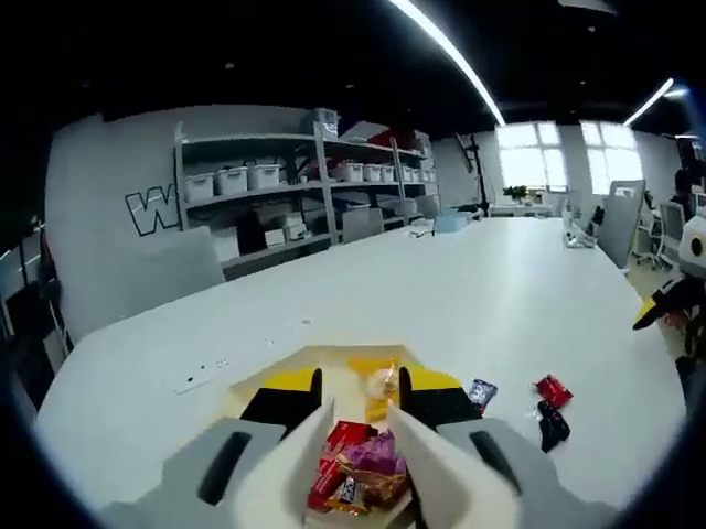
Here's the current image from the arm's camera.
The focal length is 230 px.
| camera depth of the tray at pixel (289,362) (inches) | 9.2 |
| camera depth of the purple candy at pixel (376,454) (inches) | 4.5 |
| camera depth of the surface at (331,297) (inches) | 19.7 |
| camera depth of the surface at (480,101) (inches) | 123.7 |
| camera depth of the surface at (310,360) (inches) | 9.7 |
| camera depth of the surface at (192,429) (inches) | 6.0 |
